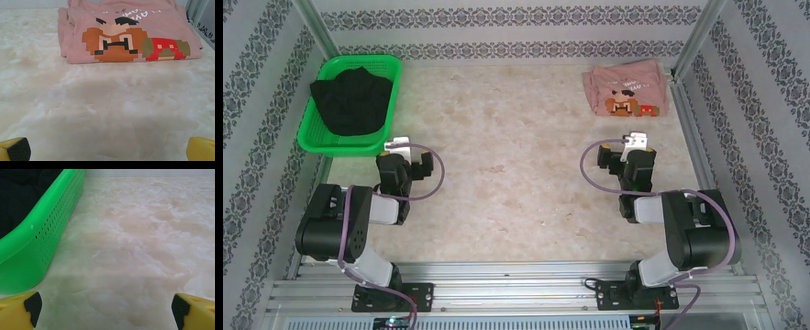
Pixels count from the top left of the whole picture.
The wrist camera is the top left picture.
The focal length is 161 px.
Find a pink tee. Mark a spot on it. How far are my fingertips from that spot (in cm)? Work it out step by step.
Where the fingertips would meet: at (108, 145), depth: about 9.3 cm
Pink tee: at (127, 26), depth: about 27.1 cm
Ahead = object depth - fingertip depth = 27.1 - 9.3 = 17.8 cm
Right of the fingertips: about 3.3 cm
Down from the fingertips: about -13.5 cm
Distance = sqrt(ahead^2 + right^2 + down^2) = sqrt(17.8^2 + 3.3^2 + (-13.5)^2) = 22.6 cm
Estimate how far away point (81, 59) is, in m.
0.251
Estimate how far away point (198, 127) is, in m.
0.188
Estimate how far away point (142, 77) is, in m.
0.245
